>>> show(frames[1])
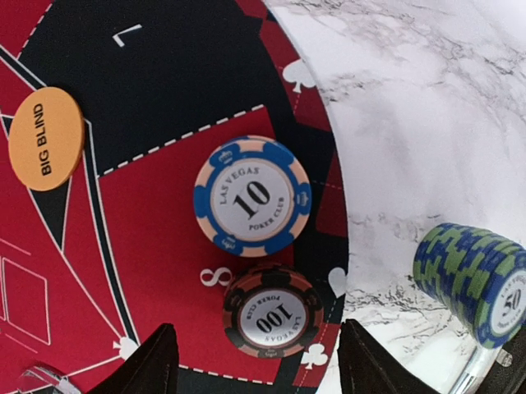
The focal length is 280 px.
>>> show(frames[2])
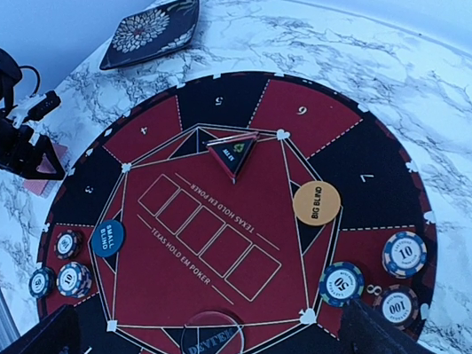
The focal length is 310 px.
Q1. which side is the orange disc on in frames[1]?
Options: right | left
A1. left

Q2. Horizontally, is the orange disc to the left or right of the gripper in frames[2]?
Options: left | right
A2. right

